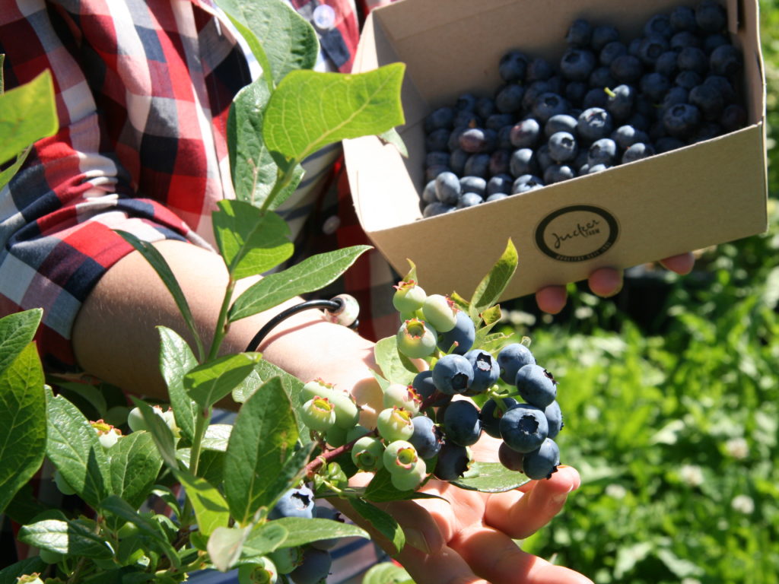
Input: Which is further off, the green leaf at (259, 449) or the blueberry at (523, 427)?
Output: blueberry
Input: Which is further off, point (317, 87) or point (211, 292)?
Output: point (211, 292)
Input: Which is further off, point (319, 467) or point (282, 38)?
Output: point (319, 467)
